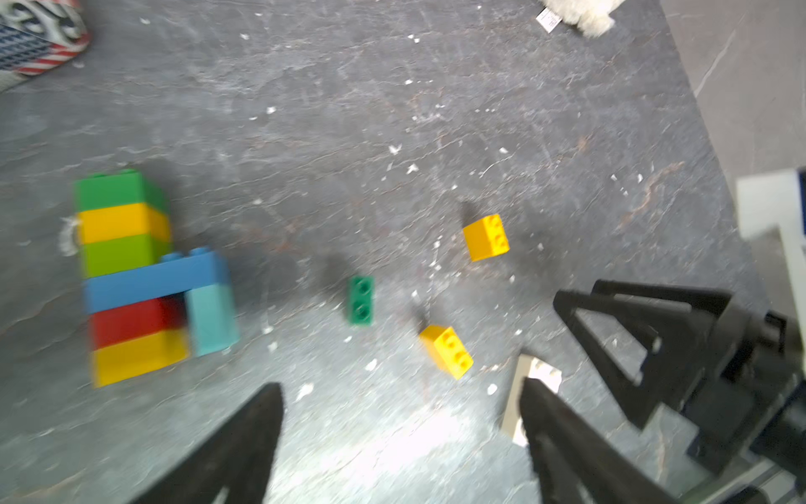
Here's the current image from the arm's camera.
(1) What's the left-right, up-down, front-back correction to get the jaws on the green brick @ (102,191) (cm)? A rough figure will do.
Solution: Left: 18cm, then up: 4cm, then forward: 10cm.
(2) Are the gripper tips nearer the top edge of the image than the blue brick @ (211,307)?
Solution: No.
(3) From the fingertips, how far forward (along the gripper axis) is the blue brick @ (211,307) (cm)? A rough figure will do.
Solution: 8cm.
